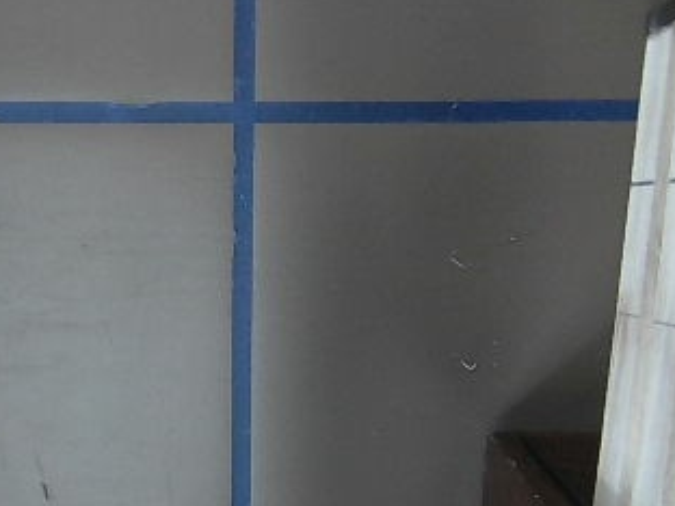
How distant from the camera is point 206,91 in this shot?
48.3 cm

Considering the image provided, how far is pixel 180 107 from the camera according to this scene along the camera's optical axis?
0.482m

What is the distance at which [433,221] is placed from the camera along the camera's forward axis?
1.625ft

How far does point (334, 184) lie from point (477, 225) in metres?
0.072

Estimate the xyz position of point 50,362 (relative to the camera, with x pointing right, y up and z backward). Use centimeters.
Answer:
(-14.4, -5.5, -49.0)

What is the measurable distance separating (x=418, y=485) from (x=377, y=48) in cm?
21.6

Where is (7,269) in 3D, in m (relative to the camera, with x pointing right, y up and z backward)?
(-0.163, -0.008, -0.484)

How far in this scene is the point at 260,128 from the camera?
0.486 m

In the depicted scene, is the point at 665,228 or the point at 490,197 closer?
the point at 665,228

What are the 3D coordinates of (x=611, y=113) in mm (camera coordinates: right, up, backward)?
(128, 65, -496)

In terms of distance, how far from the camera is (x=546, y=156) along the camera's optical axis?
49.6cm

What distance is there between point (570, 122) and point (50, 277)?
0.261 metres

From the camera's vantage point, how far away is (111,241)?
48.6 cm

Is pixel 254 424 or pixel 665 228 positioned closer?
pixel 665 228

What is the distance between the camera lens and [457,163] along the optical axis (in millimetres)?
494

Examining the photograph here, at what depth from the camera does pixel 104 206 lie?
1.589 ft

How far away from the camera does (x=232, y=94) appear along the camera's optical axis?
483 mm

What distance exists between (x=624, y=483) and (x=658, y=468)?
2.6cm

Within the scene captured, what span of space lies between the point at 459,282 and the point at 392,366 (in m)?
0.053

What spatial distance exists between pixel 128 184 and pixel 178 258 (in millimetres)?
43
